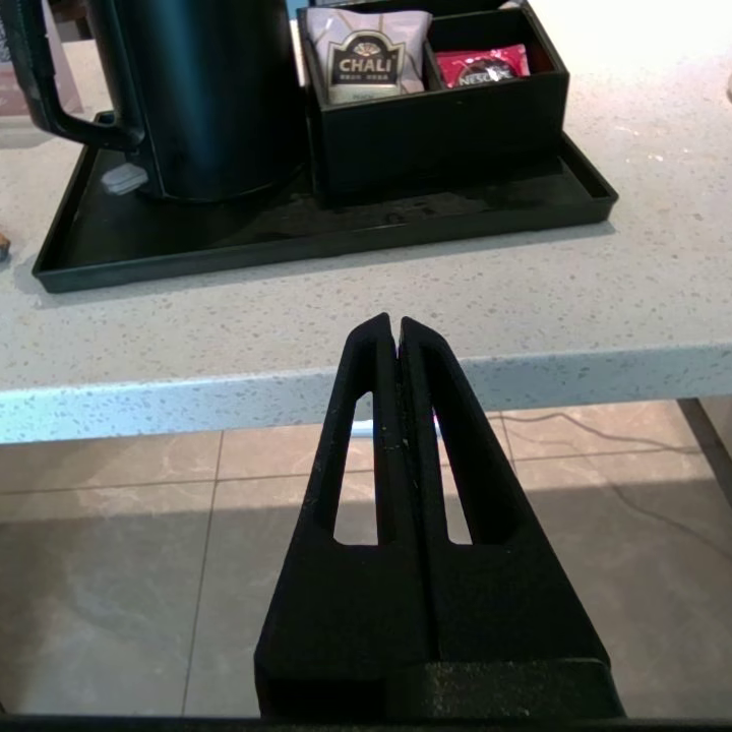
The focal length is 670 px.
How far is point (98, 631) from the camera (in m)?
1.22
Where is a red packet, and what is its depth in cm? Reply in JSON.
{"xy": [471, 67], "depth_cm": 48.1}
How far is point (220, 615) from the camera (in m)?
1.21
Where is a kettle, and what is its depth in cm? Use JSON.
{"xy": [199, 64], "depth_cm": 41.3}
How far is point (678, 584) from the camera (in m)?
1.16
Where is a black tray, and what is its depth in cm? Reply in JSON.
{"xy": [122, 240], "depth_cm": 44.6}
